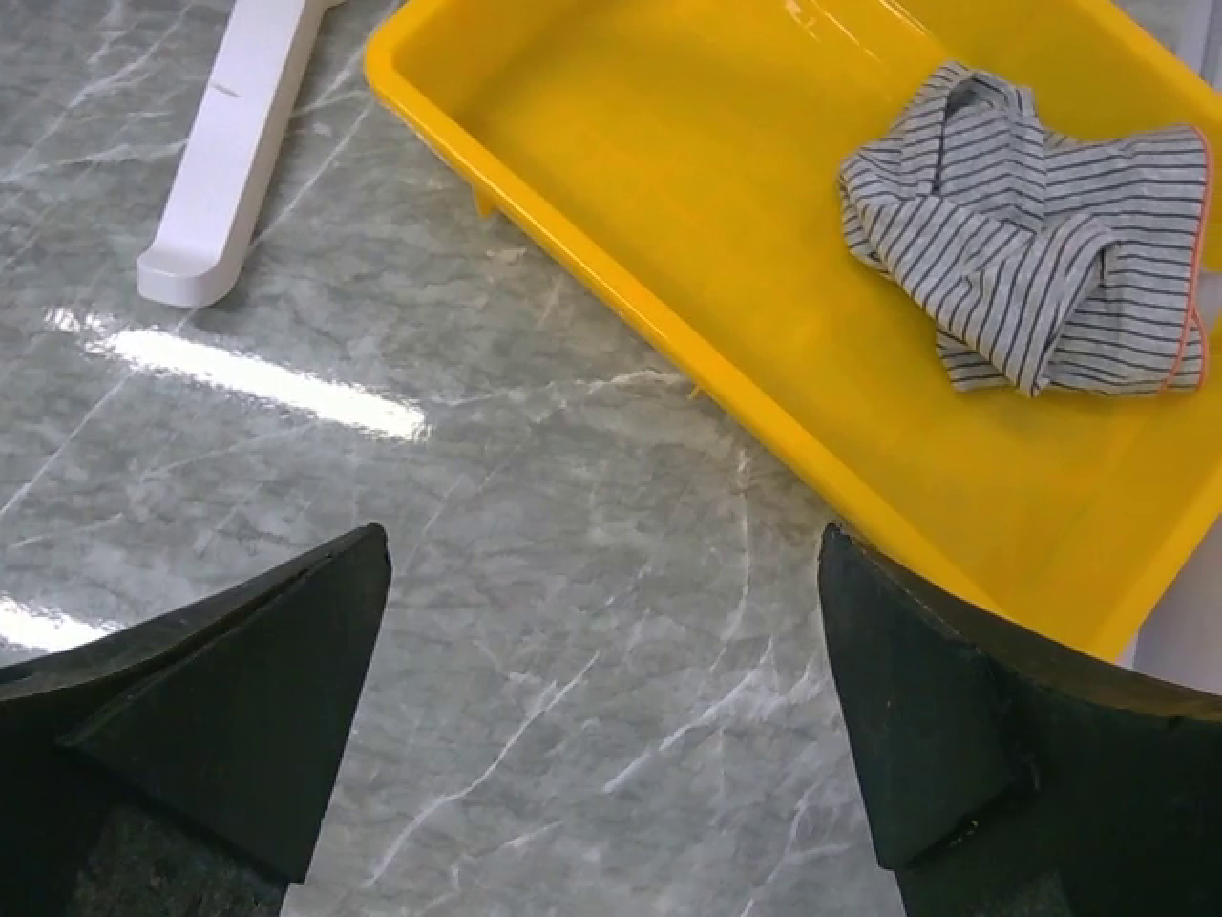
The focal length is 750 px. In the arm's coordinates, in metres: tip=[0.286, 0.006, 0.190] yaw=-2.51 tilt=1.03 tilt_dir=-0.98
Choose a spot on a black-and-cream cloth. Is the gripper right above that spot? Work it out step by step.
Black-and-cream cloth: pixel (1045, 247)
Going straight down, the gripper lands at: (589, 559)
Offset right in the image ~ 0.183 m
Offset up in the image ~ 0.124 m
Image right, in the arm's axes = (cos(yaw), sin(yaw)) = (cos(-2.51), sin(-2.51)) = (-0.807, -0.590)
Image up, in the arm's axes = (-sin(yaw), cos(yaw)) = (0.590, -0.807)
Move = offset right * image right + offset up * image up = 0.183 * (-0.807, -0.590) + 0.124 * (0.590, -0.807) = (-0.075, -0.208) m
Goal = tip + move = (0.286, 0.006) + (-0.075, -0.208) = (0.211, -0.202) m
Distance to move = sqrt((-0.075)**2 + (-0.208)**2) = 0.221 m
Lined up (within 0.02 m)? 0.221 >= 0.02, so no
